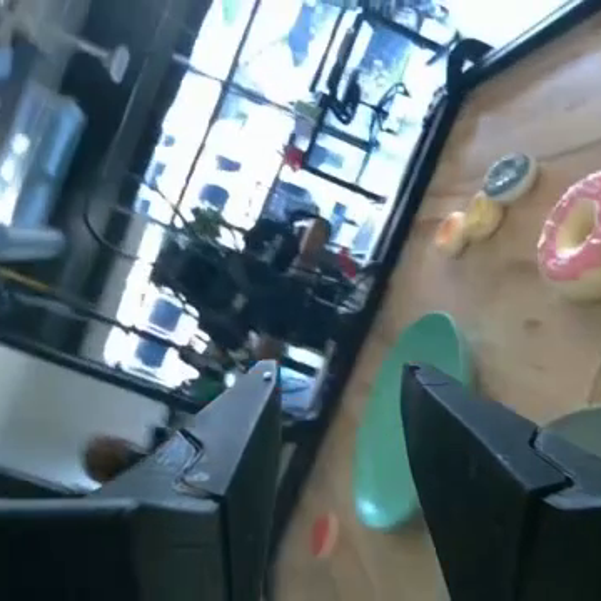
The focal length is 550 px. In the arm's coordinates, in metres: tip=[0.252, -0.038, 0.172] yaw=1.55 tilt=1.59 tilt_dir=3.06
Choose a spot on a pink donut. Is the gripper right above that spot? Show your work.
Pink donut: at (600, 232)
Spot straight below the gripper: right of the image
Gap right in the image ≈ 0.052 m, ignoring height (the point only appears left of the landing spot because of the viewpoint)
Gap up in the image ≈ 0.211 m
Image right, in the arm's axes = (cos(yaw), sin(yaw)) = (cos(1.55), sin(1.55)) = (0.021, 1.000)
Image up, in the arm's axes = (-sin(yaw), cos(yaw)) = (-1.000, 0.021)
Move = gap right * image right + gap up * image up = 0.052 * (0.021, 1.000) + 0.211 * (-1.000, 0.021) = (-0.210, 0.056) m
New position = tip + move = (0.252, -0.038) + (-0.210, 0.056) = (0.042, 0.018) m
Distance to move = sqrt((-0.210)^2 + 0.056^2) = 0.217 m
Lined up (within 0.02 m)? 0.217 >= 0.02, so no
